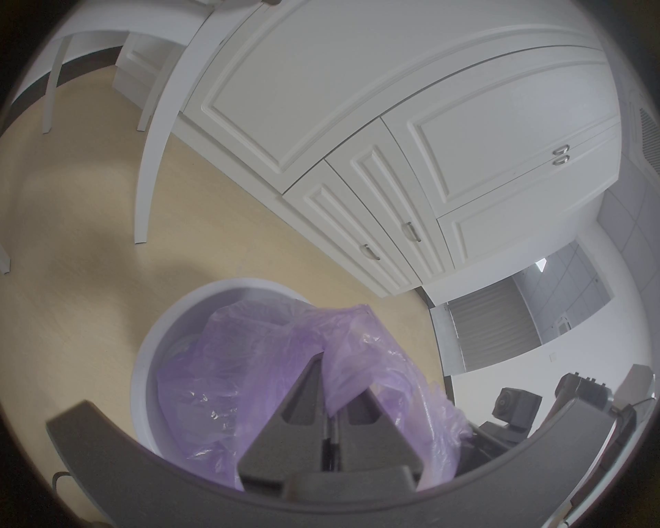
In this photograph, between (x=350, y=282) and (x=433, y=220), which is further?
(x=350, y=282)

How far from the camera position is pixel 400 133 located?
0.373 metres

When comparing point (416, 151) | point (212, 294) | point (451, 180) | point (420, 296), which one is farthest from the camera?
point (420, 296)

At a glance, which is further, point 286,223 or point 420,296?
point 420,296

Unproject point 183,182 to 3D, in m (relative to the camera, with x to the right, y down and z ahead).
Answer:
(-0.387, -0.218, 0.363)

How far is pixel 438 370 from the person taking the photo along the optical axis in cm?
157.7

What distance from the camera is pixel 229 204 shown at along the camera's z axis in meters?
0.463

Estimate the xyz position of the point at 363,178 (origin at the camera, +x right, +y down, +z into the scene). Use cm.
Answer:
(9.7, -25.1, 48.0)

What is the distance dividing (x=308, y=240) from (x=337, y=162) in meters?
0.329

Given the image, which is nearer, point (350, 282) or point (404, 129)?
point (404, 129)

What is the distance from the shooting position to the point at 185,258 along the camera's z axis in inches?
12.50

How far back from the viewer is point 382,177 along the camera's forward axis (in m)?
0.474

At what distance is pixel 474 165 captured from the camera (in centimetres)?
40.3

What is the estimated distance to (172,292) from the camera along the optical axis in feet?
0.892

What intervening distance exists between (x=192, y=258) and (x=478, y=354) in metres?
6.425

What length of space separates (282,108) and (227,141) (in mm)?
184

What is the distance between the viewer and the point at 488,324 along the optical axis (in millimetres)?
4148

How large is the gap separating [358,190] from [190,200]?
1.541ft

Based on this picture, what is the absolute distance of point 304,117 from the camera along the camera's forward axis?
35.9 cm

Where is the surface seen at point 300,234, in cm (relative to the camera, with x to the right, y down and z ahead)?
(-11.3, -11.8, 67.6)

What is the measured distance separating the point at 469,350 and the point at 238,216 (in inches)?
250.83

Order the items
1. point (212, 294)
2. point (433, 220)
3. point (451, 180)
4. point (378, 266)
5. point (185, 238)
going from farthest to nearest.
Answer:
point (378, 266) → point (433, 220) → point (451, 180) → point (185, 238) → point (212, 294)

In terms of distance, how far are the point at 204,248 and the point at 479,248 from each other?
3.337 ft
